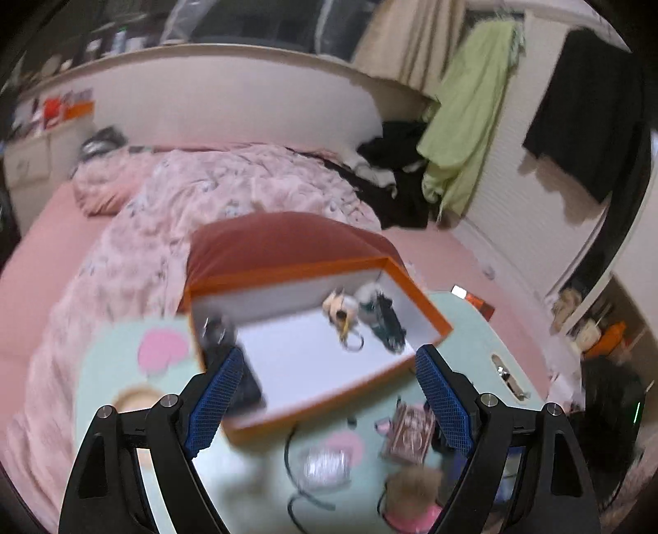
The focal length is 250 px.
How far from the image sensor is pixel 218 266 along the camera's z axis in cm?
27.7

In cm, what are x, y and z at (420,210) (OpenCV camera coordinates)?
(41.7, -30.8, 105.8)

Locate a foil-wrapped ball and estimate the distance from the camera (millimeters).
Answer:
[327, 468], 165 millimeters

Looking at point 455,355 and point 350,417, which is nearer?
point 350,417

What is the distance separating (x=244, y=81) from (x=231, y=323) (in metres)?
1.192

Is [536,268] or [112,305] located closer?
[112,305]

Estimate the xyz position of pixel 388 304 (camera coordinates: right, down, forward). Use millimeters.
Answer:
(70, 30, 288)

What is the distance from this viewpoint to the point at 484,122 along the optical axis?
0.738 m

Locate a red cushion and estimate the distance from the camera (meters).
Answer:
(284, 242), 0.316 meters

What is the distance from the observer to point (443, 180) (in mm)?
956

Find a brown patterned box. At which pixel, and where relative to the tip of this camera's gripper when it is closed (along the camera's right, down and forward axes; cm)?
[409, 433], offset (7.2, 10.1, 5.4)

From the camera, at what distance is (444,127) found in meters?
0.847

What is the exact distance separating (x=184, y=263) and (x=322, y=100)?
1.083 m

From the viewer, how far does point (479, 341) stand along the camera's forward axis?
0.331 meters

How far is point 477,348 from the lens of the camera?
32.0cm

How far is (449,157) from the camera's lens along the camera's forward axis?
868 mm

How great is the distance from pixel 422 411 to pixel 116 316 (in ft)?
1.414

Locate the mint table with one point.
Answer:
(99,370)

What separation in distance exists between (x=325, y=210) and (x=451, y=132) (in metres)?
0.749

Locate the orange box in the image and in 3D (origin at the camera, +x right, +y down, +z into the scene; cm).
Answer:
(313, 407), at (-1.0, 8.8, 15.8)

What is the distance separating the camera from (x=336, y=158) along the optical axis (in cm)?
122.9

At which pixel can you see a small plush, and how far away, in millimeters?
(341, 306), 281 millimeters

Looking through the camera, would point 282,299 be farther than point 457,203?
No
